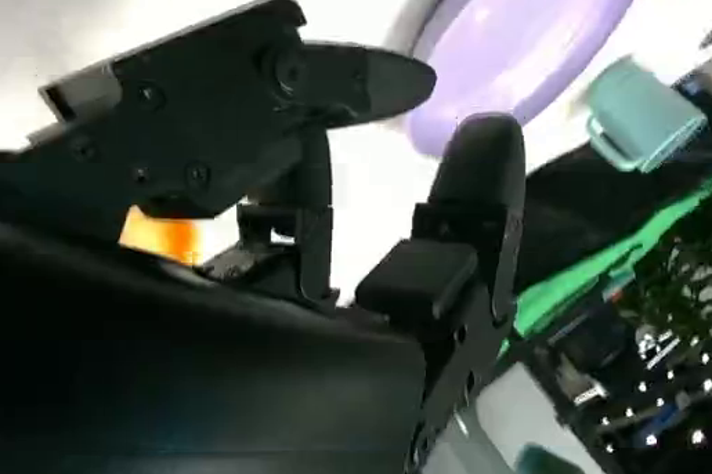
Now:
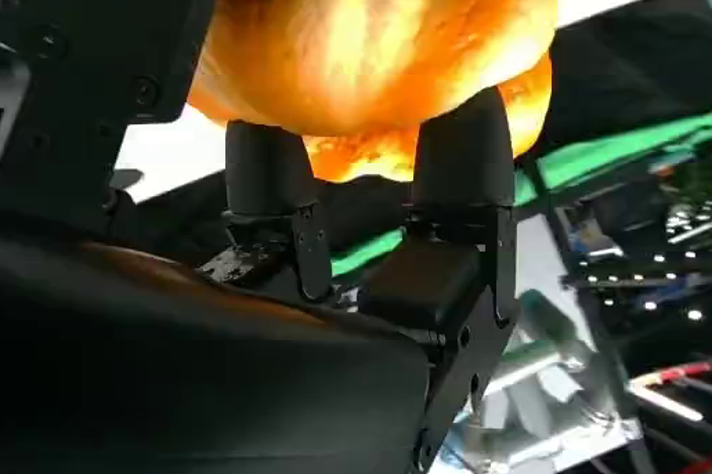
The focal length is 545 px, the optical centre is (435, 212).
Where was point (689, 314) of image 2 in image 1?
[692, 438]
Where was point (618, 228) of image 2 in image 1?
[595, 365]
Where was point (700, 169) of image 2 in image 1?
[647, 287]
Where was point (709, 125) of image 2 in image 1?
[638, 244]
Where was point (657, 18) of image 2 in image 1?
[565, 169]
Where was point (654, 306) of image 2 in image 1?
[655, 439]
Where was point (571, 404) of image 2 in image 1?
out of view
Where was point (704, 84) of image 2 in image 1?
[621, 212]
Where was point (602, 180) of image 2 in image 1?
[564, 316]
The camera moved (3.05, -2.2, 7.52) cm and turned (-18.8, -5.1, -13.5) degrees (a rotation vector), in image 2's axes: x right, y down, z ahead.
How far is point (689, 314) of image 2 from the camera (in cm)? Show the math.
Match in image 1: (692, 438)
Lens distortion: small
Corrected for the turn = (692, 438) rotated by (18.8, 5.1, 13.5) degrees = (689, 309)
Disparity in y = 309 - 314 = -5 px, too small to triangulate
Estimated depth ≈ 508.3 cm
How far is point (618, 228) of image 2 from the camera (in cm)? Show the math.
Match in image 1: (595, 365)
Lens distortion: small
Corrected for the turn = (595, 365) rotated by (18.8, 5.1, 13.5) degrees = (621, 223)
Disparity in y = 223 - 228 = -5 px, too small to triangulate
Estimated depth ≈ 334.4 cm
